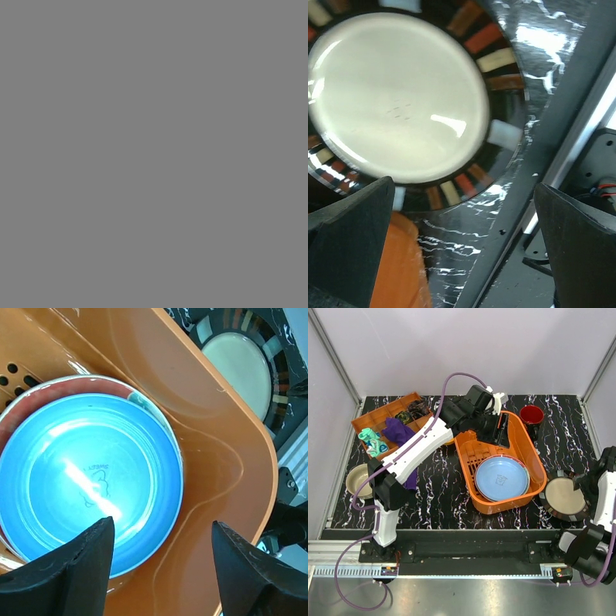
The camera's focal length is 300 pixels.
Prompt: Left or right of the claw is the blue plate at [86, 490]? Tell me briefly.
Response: Looks like left.

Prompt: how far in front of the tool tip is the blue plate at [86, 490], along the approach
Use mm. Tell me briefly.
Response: About 129 mm.

